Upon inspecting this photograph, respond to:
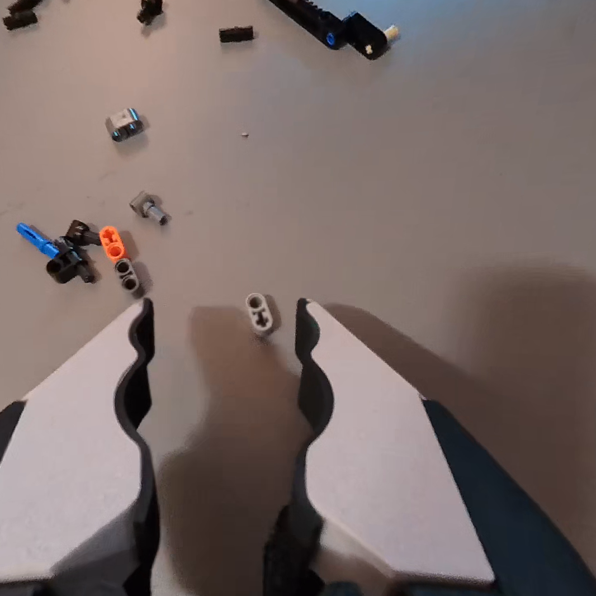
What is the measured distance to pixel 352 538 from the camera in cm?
6.4

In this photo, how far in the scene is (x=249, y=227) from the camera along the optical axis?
190 millimetres

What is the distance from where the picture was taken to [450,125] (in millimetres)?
214

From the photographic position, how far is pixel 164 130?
0.207 metres

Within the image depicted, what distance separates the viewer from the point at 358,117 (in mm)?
214

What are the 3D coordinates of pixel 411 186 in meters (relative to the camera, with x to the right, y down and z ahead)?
(0.044, -0.044, 0.201)

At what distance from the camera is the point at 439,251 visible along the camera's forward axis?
0.190 metres

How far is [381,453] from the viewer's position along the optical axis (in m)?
0.081

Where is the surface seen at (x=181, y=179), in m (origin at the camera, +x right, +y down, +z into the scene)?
(-0.052, -0.051, 0.197)

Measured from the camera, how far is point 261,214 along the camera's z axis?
192 millimetres

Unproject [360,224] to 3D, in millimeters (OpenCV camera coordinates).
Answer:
(23, -28, 193)

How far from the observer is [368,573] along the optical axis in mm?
62
